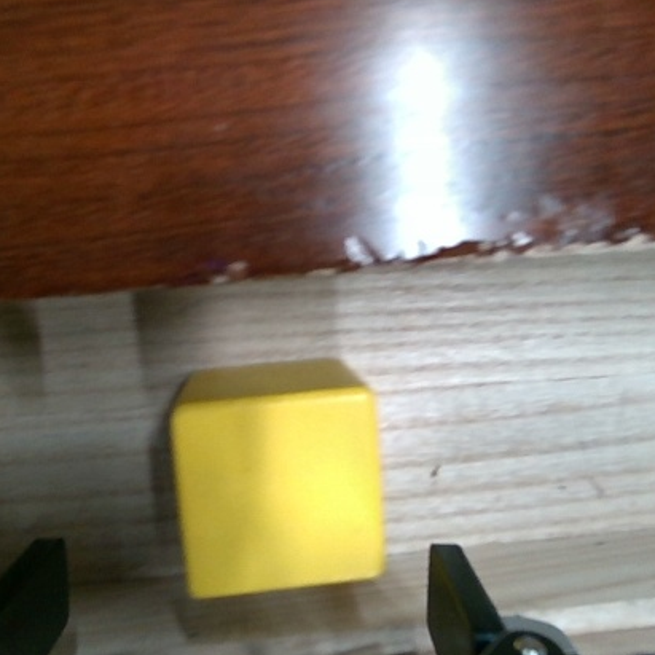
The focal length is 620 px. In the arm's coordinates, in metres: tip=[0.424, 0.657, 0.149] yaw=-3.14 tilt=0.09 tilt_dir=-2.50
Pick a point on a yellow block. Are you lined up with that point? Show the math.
Yellow block: pixel (278, 474)
Spot straight below the gripper: (253, 558)
Gap right in the image ≈ 0.006 m
Gap up in the image ≈ 0.027 m
Image right, in the arm's axes = (cos(yaw), sin(yaw)) = (cos(-3.14), sin(-3.14)) = (-1.000, -0.002)
Image up, in the arm's axes = (-sin(yaw), cos(yaw)) = (0.002, -1.000)
Move = gap right · image right + gap up · image up = 0.006 · (-1.000, -0.002) + 0.027 · (0.002, -1.000) = (-0.006, -0.027) m
New position = tip + move = (0.424, 0.657) + (-0.006, -0.027) = (0.418, 0.630) m
Distance to move = √((-0.006)² + (-0.027)²) = 0.028 m
Lined up (within 0.02 m)? 0.028 ≥ 0.02, so no
